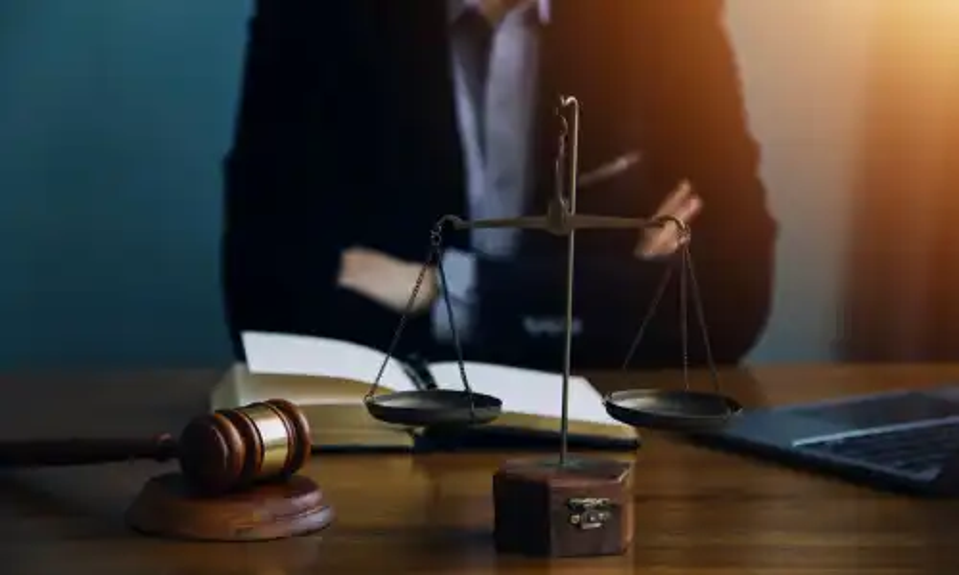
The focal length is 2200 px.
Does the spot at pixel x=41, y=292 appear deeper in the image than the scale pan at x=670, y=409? Yes.
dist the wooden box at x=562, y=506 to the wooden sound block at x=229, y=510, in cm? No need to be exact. Around 20 cm.
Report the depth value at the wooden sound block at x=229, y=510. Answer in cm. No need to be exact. Around 128 cm.
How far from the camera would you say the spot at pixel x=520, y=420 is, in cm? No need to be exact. Around 153 cm.
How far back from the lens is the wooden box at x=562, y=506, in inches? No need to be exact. Around 49 in.
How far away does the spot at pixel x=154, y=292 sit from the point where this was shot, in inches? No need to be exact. Around 76 in.
